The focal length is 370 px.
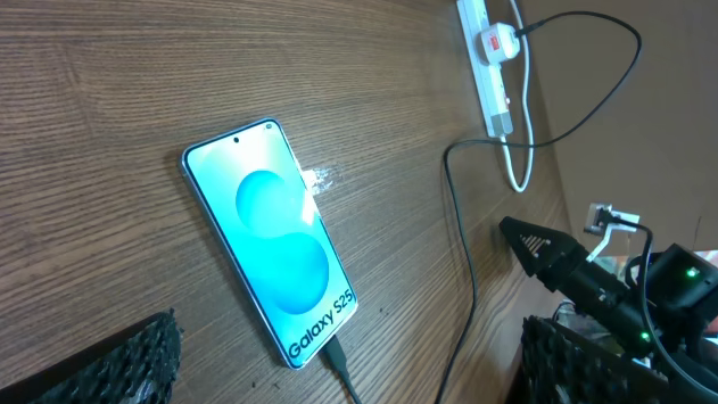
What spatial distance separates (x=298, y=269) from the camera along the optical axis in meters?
0.233

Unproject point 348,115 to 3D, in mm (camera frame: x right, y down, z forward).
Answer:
(-8, -71, 303)

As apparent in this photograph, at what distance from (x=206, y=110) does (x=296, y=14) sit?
0.383 feet

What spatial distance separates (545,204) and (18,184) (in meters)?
0.765

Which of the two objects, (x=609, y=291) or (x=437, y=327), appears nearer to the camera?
(x=437, y=327)

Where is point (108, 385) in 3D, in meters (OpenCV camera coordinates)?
(-0.048, 0.035, 0.070)

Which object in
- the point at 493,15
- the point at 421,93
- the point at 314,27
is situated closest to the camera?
the point at 314,27

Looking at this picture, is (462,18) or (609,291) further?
(462,18)

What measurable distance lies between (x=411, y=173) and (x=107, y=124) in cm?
25.7

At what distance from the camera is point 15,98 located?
14.8 centimetres

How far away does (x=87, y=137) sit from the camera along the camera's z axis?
16.4 centimetres

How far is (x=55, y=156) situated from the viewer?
15.4 cm

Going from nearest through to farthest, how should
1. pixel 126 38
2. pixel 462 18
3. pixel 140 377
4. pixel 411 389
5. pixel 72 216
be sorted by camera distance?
pixel 140 377 < pixel 72 216 < pixel 126 38 < pixel 411 389 < pixel 462 18

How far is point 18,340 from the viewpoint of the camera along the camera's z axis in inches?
5.43

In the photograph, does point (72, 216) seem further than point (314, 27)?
No

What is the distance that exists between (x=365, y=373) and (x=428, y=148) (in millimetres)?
233

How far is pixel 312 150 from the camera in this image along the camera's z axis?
268 millimetres

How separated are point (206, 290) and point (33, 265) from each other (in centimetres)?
7.3

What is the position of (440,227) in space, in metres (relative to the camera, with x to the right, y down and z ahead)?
(0.087, 0.027, 0.394)

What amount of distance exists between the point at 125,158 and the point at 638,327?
499mm

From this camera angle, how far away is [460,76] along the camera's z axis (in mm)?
488

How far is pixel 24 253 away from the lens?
14.2 centimetres

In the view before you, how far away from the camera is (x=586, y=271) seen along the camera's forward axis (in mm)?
423
